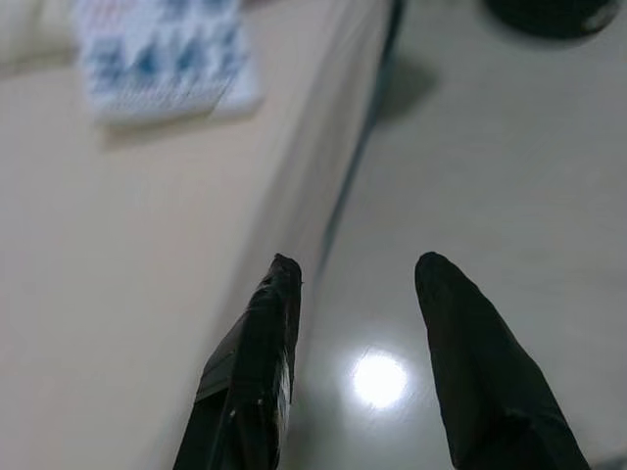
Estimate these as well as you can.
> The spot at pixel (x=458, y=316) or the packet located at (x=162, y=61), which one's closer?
the spot at pixel (x=458, y=316)
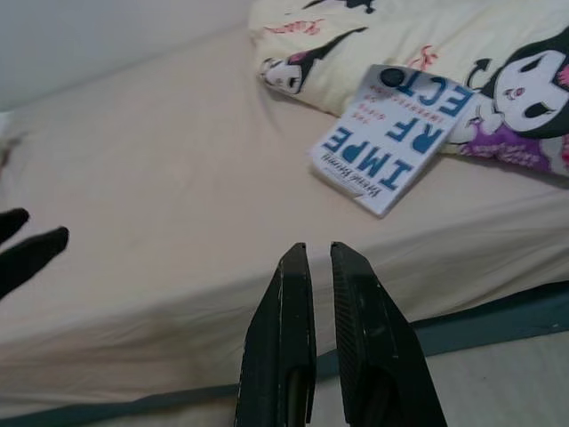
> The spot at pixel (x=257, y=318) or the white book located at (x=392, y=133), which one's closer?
the spot at pixel (x=257, y=318)
